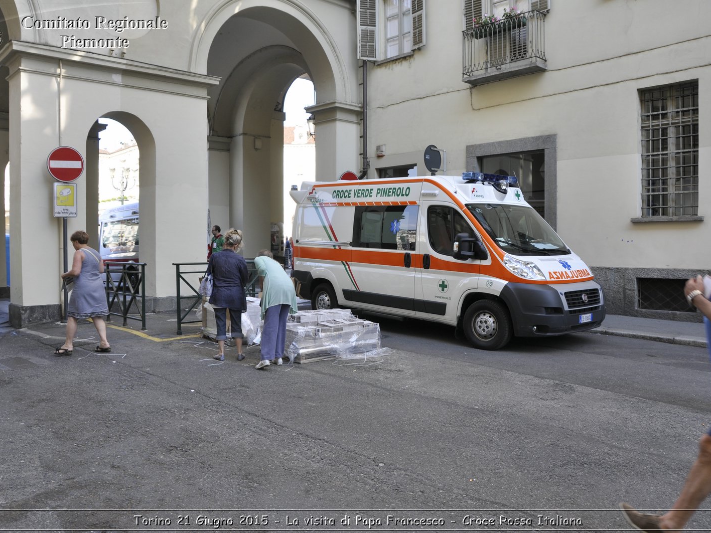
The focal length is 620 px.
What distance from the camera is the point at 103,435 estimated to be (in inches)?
192

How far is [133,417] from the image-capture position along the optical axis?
5366 mm

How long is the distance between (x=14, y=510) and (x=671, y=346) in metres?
8.43

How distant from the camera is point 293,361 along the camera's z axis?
767 centimetres

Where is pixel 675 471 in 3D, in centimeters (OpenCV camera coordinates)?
(215, 138, 415)

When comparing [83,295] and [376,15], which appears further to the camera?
[376,15]

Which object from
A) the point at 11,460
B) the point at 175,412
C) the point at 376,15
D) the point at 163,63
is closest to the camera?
the point at 11,460

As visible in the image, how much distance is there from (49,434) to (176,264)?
484 centimetres

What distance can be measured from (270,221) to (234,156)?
2.44 meters

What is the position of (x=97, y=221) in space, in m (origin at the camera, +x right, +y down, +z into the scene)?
(-6.34, -1.11, 15.23)

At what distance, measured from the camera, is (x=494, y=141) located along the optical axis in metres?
13.3

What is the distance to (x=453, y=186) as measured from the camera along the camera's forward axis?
9071 mm

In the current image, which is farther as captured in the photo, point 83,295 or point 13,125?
point 13,125

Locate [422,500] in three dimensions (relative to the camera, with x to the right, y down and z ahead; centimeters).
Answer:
(40, 140, 369)

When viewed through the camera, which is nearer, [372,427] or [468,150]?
[372,427]

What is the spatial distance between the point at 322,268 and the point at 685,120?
22.5 feet

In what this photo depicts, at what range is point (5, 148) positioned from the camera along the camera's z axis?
47.0 ft

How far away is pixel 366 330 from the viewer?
8.19 meters

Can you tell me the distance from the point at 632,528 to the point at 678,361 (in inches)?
204

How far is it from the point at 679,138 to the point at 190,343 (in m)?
8.98

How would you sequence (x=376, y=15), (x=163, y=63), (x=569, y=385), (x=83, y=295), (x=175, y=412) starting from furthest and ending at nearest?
(x=376, y=15) → (x=163, y=63) → (x=83, y=295) → (x=569, y=385) → (x=175, y=412)

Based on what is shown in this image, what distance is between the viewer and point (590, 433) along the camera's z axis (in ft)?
16.1

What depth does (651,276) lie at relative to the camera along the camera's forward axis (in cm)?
1097
